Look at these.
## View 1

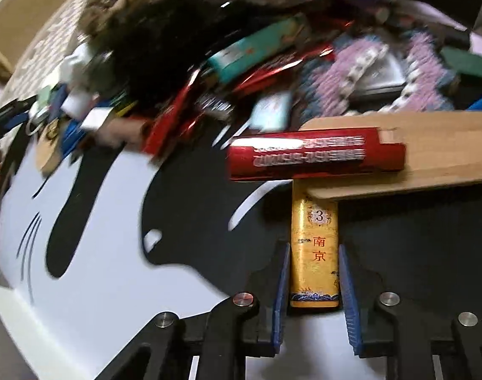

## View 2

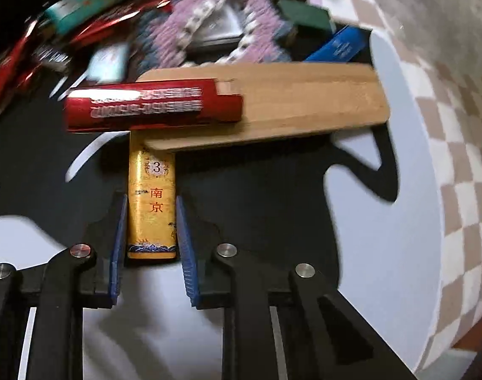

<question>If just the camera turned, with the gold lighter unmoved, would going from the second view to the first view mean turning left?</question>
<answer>yes</answer>
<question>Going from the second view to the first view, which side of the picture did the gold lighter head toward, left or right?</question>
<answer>right</answer>
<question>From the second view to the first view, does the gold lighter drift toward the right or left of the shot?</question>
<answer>right</answer>
